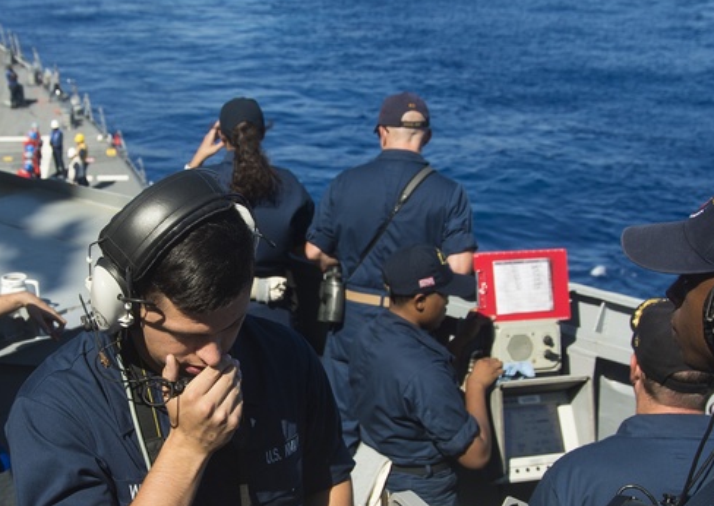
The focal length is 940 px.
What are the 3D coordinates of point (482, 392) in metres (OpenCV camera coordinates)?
(0.60, 0.67, 4.52)

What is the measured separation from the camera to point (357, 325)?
516cm

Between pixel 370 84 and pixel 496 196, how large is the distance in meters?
14.8

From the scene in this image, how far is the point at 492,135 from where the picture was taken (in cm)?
3314

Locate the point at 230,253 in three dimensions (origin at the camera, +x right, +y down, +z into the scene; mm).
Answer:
(-291, -1, 2194)

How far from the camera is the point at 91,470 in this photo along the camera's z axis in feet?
7.61

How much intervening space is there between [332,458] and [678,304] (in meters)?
1.05

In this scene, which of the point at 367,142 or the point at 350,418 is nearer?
the point at 350,418

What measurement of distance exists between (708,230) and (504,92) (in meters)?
37.5

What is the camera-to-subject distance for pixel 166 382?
229 cm

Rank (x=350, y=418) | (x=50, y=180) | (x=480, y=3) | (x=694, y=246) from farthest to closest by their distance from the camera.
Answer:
(x=480, y=3) > (x=50, y=180) > (x=350, y=418) > (x=694, y=246)

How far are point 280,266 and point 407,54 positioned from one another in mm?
40934

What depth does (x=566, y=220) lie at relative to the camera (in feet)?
82.5

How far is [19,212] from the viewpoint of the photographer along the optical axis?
264 inches

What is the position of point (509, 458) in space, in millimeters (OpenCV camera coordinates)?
(814, 1084, 5007)

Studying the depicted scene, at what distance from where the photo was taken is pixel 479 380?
4.54 meters

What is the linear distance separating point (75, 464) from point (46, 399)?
18 cm

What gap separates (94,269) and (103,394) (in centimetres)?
32

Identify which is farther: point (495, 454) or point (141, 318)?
point (495, 454)

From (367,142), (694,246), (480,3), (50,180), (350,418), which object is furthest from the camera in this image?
(480,3)

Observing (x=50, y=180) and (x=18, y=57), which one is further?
(x=18, y=57)

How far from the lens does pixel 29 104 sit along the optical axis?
92.6 ft

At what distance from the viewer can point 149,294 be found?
2.21 meters
